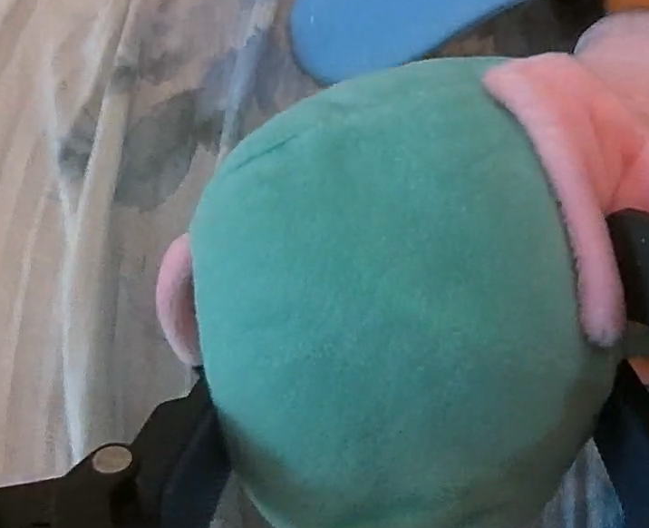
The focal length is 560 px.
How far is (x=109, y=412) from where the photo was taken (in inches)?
6.23

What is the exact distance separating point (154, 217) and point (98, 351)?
48 mm

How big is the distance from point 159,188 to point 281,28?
7.7 cm

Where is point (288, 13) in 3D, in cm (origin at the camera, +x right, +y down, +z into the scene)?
(-1.6, -9.7, 20.2)

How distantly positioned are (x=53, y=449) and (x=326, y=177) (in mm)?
136

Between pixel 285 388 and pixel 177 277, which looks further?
pixel 177 277

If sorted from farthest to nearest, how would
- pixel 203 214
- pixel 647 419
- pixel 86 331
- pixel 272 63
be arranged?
pixel 272 63, pixel 86 331, pixel 203 214, pixel 647 419

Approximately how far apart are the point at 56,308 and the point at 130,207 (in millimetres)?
43

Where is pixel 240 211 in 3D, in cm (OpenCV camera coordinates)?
(-1.4, -0.8, 9.2)

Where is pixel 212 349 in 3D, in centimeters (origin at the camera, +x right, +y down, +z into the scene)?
(-1.9, 1.5, 9.4)

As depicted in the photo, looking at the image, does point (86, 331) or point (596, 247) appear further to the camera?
point (86, 331)

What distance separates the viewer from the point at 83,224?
0.176 metres

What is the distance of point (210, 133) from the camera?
7.44 inches

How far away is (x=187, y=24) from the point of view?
0.673 ft

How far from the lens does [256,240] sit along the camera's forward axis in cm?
9.0

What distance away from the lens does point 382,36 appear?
0.577ft

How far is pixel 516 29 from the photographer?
19.8 centimetres

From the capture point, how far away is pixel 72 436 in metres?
0.153

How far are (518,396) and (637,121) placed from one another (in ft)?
0.182

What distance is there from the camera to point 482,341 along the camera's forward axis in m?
0.079

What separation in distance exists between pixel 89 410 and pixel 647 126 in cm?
16.5

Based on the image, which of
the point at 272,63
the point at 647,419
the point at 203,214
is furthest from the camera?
the point at 272,63
